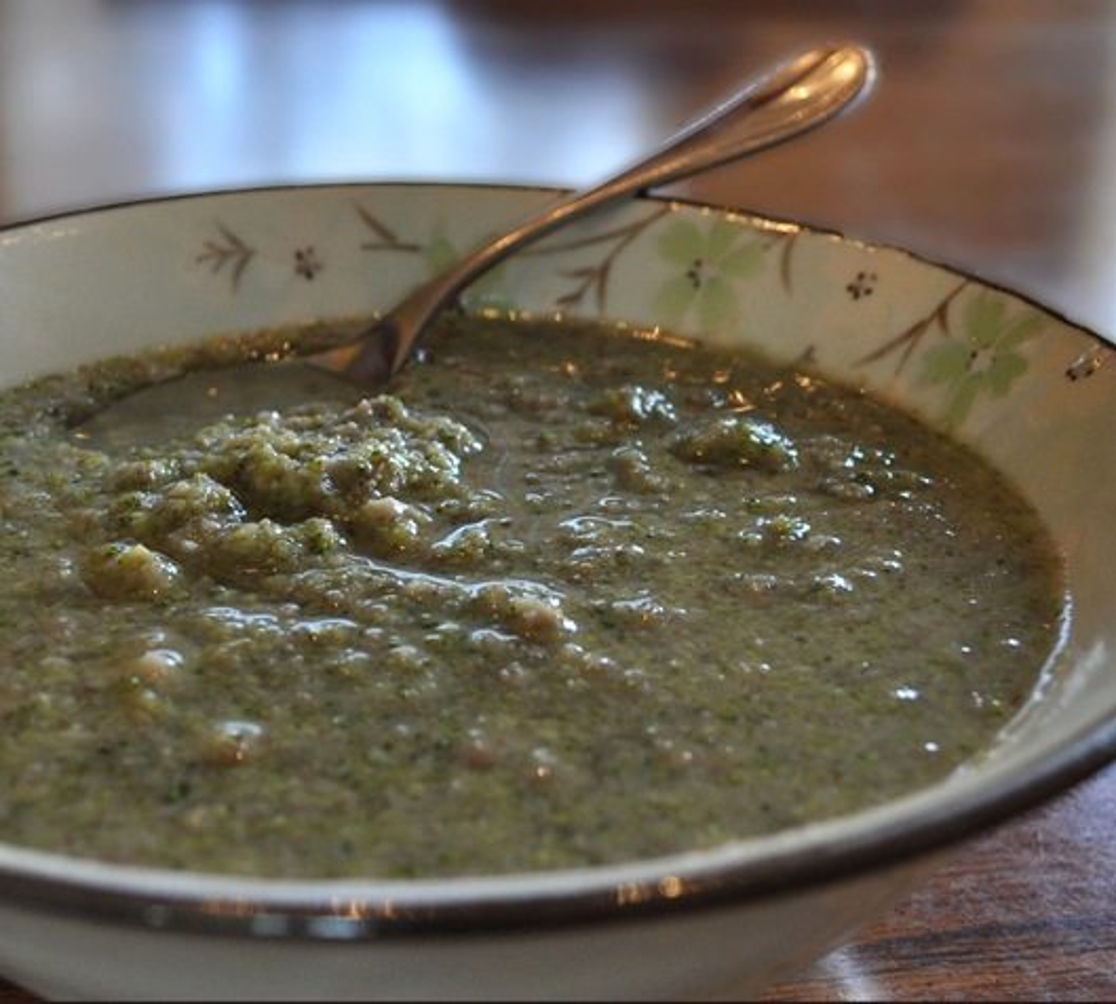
Distance of the point at (667, 161) relative to the spoon near (401, 330)? Roughly is fine. Answer: 6 cm or so.
If I'm looking through this camera, how far away is the spoon near (401, 330)? Roughly is fine. Answer: I'd say 42 cm.
What is the depth value of the point at (686, 684)? Roughly is fine. Answer: Roughly 32 cm.
Which is closest to the camera between the point at (667, 161) and the point at (526, 522)? Answer: The point at (526, 522) is closer.
